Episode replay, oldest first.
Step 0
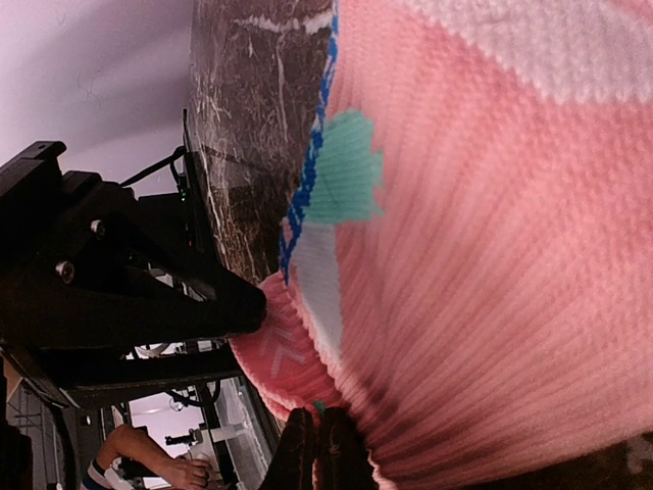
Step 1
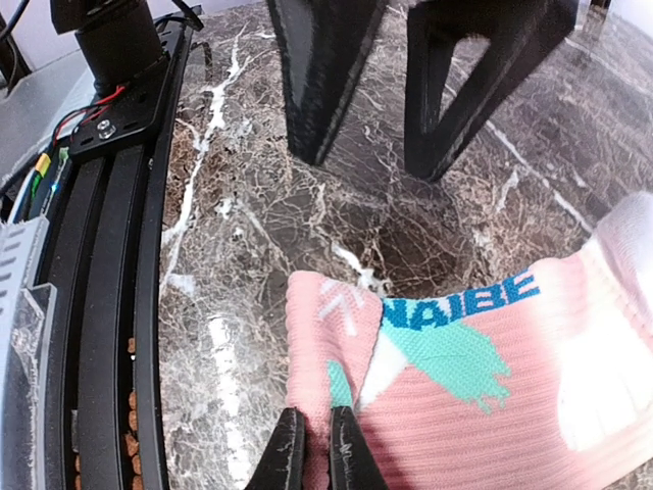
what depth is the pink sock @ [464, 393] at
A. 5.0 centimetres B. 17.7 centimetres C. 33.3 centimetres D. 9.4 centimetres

D

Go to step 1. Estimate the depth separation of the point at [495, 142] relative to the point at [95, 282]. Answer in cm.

3.1 centimetres.

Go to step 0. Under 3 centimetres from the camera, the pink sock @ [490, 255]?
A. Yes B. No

B

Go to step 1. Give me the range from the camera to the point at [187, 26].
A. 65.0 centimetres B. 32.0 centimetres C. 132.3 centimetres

B

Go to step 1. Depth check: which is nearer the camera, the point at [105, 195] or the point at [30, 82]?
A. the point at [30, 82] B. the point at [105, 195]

B

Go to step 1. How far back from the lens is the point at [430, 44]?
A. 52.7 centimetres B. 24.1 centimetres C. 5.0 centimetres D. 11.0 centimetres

D

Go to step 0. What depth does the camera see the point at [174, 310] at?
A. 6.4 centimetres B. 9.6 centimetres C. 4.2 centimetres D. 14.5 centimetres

B

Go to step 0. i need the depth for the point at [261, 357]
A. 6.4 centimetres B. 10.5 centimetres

B

